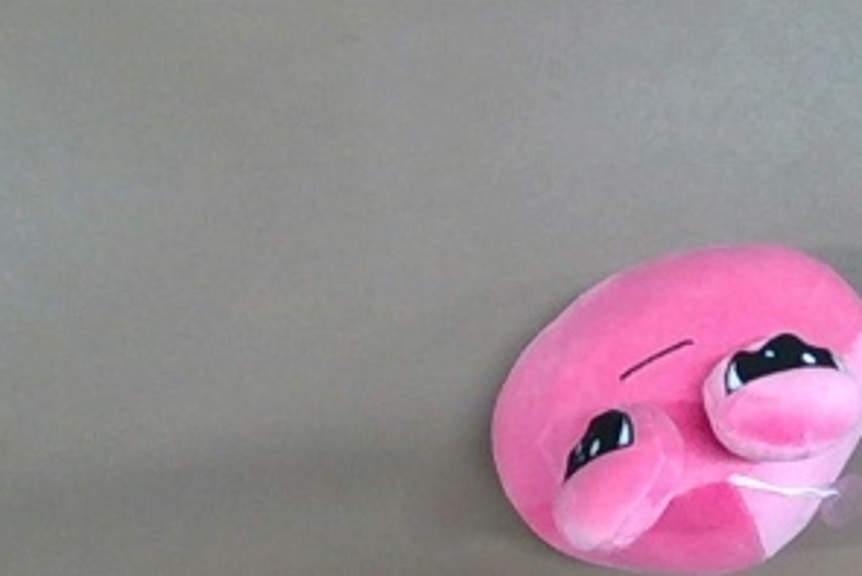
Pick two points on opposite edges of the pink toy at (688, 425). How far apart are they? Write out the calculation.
True size ≈ 14.2 cm
Endpoints: (688, 252), (688, 574)
Size in the image = 574 - 252 = 322 px
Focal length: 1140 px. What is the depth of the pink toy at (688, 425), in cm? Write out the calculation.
Distance = focal length × true size / size in the image = 1140 × 14.2 / 322 = 50.3 cm
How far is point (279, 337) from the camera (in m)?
0.610
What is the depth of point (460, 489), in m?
0.622
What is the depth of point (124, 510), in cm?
63.2
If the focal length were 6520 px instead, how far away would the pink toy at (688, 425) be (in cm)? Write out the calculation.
Distance = focal length × true size / size in the image = 6520 × 14.2 / 322 = 287.5 cm
